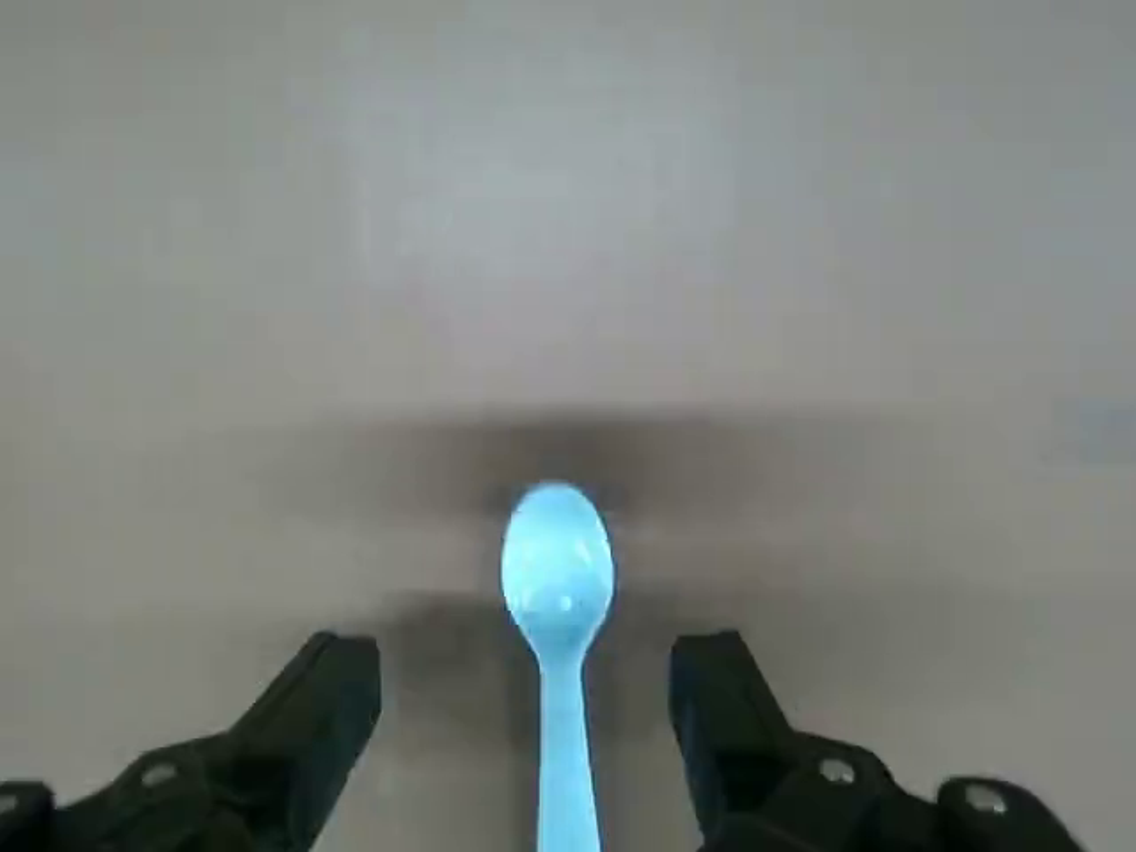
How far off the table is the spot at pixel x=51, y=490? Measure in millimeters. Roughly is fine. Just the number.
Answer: 0
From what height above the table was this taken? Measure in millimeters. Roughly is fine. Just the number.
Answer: 201
